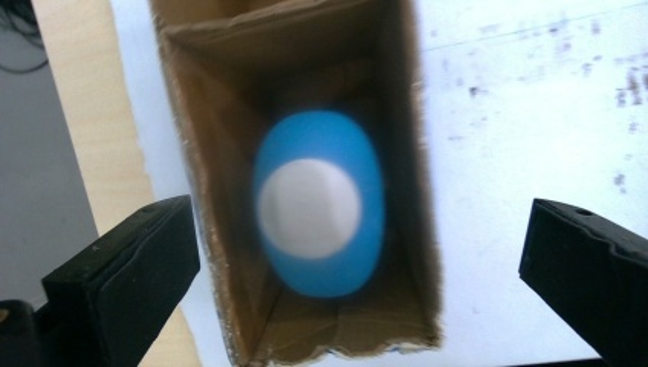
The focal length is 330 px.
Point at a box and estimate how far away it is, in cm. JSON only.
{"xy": [242, 80], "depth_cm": 21.9}
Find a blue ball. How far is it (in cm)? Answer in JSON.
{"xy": [318, 181], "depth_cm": 10.8}
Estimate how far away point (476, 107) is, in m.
0.28
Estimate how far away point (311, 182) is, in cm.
10.8
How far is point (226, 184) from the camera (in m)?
0.17
